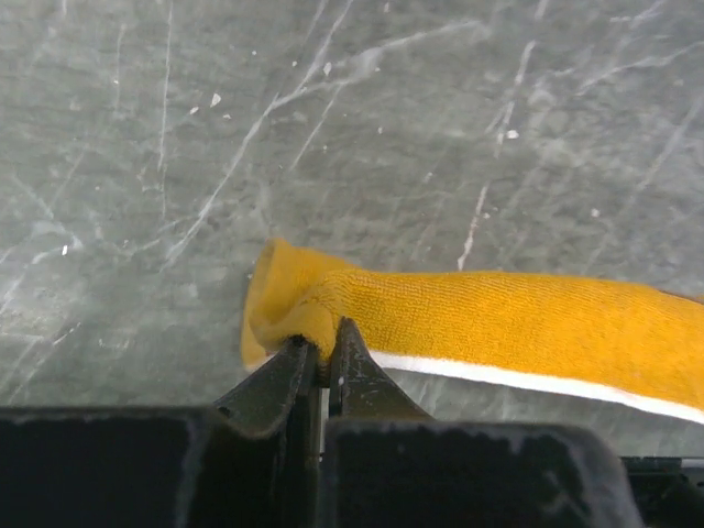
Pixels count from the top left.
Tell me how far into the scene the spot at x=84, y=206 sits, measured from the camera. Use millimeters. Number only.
244
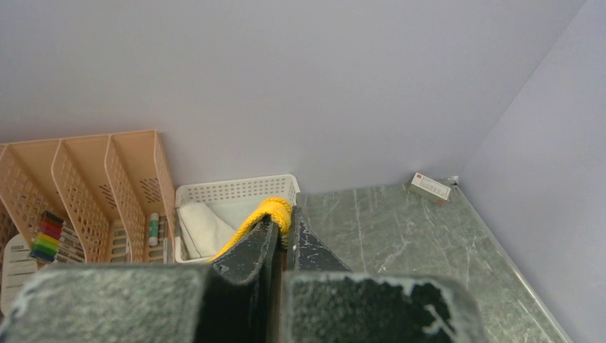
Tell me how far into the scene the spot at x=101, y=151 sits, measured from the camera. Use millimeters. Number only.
597
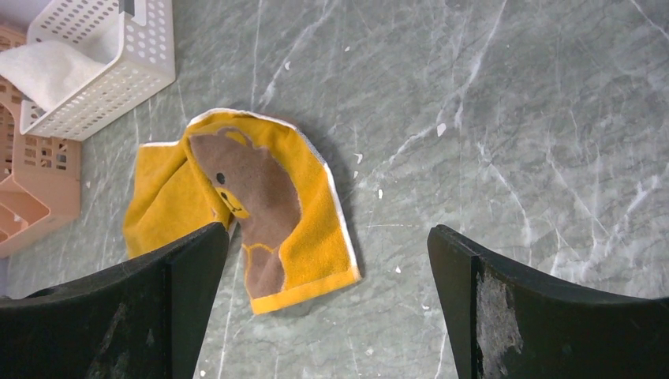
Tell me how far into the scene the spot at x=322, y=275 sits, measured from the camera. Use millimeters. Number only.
305
